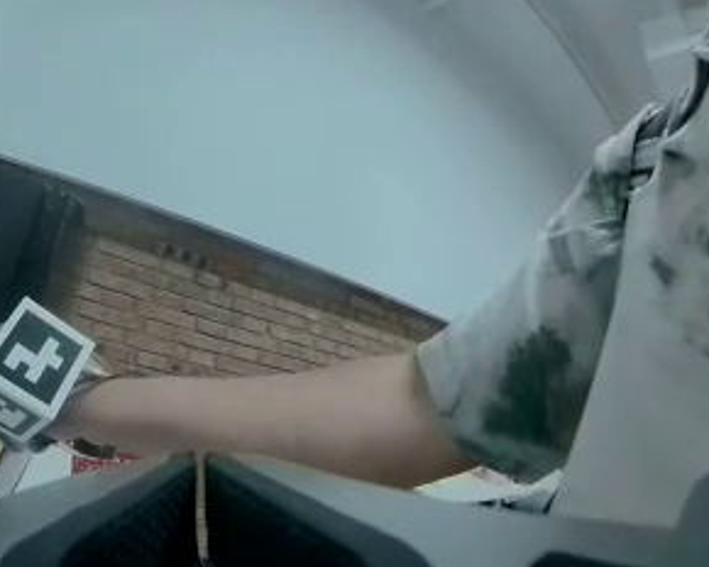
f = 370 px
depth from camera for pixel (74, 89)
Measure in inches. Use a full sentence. From the viewpoint of this photo, pixel (74, 89) is 33.5 inches away.
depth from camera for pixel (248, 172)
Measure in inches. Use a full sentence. From the viewpoint of this photo, pixel (248, 172) is 50.7 inches away.
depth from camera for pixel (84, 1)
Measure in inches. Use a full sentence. From the viewpoint of this photo, pixel (84, 1) is 33.0 inches away.
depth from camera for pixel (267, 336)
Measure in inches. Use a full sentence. From the viewpoint of this photo, pixel (267, 336) is 60.2 inches away.
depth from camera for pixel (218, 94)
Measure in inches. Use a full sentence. From the viewpoint of this photo, pixel (218, 94) is 47.1 inches away.
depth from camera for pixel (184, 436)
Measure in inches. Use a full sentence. From the viewpoint of this photo, pixel (184, 436) is 9.4 inches away.
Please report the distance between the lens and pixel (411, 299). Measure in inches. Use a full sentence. Along the camera's viewing axis, pixel (411, 299) is 75.2 inches out.
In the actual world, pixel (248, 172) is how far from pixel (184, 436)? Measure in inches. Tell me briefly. Straight-line distance, pixel (248, 172) to pixel (184, 436): 47.3 inches.
